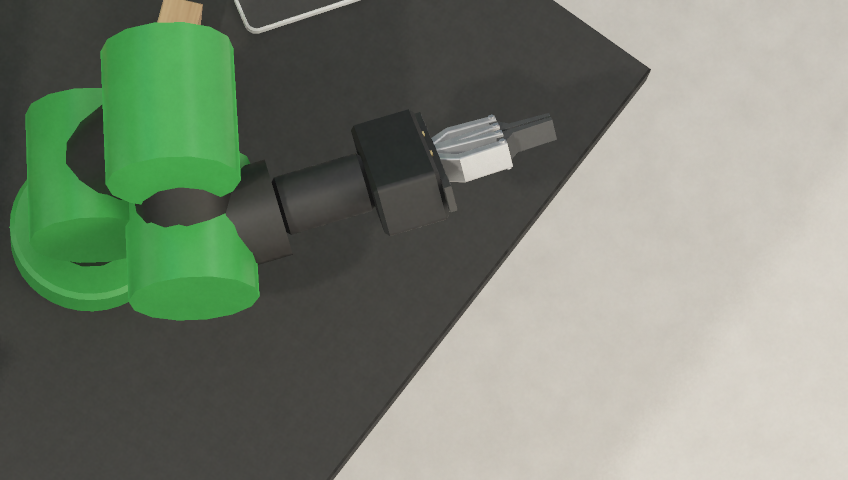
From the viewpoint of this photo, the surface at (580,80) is 8 feet away.
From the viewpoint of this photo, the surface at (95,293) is 7 feet away.
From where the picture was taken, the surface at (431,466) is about 11 feet away.
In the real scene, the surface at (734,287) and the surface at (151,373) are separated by 4 feet, point to point.
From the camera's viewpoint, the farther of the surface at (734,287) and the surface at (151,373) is the surface at (734,287).
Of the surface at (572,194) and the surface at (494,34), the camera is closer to the surface at (494,34).
